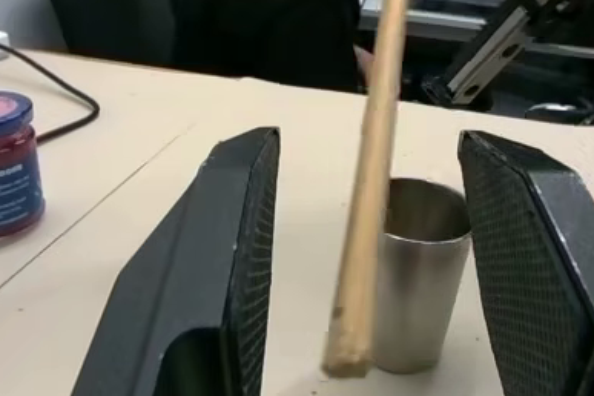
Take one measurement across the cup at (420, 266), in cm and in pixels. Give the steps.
Actual span: about 9.7 cm
Edges: (404, 373), (434, 184)
Span in pixels = sqrt((434 - 404)^2 + (373 - 184)^2) = 191 px
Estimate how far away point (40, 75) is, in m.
0.678
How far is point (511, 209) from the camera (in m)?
0.077
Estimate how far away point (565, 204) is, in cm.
7.1
